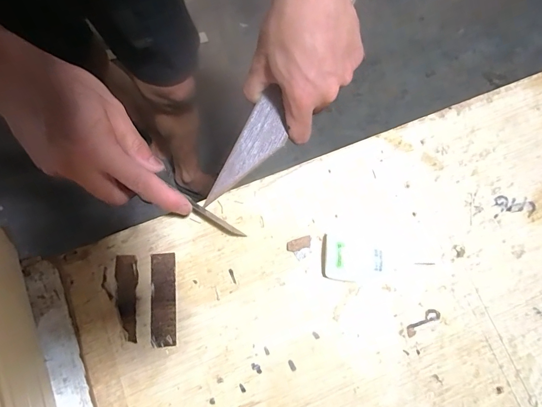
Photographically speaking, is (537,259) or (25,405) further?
(537,259)

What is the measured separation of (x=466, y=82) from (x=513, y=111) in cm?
106.4

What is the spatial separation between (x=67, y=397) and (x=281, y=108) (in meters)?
0.29

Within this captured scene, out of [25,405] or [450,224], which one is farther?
[450,224]

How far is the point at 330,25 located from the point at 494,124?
19.7cm

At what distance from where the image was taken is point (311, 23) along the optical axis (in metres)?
0.26

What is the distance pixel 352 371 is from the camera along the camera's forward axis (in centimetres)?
29.3

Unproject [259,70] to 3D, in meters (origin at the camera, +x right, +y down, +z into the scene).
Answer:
(-0.010, -0.117, 0.309)

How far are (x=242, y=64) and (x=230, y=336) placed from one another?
3.828ft

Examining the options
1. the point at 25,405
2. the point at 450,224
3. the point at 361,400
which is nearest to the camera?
the point at 25,405

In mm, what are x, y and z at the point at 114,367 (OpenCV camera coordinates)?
(-127, 132, 291)

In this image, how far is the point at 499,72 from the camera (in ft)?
4.04

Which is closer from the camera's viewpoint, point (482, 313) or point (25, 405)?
point (25, 405)

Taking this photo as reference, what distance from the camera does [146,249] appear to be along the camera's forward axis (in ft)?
1.02

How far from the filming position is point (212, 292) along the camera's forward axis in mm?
304

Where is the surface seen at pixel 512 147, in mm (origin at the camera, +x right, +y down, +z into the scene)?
(231, -54, 337)

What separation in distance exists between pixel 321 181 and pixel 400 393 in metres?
0.19

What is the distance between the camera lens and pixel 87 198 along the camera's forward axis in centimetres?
106.8

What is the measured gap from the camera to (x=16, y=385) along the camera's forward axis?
0.25 meters

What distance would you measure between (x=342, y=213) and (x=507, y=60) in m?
1.33

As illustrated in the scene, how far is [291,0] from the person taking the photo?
258 millimetres

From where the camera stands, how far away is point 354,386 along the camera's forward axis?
29.1 cm

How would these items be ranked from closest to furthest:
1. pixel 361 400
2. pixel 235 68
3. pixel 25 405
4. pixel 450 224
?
pixel 25 405 → pixel 361 400 → pixel 450 224 → pixel 235 68
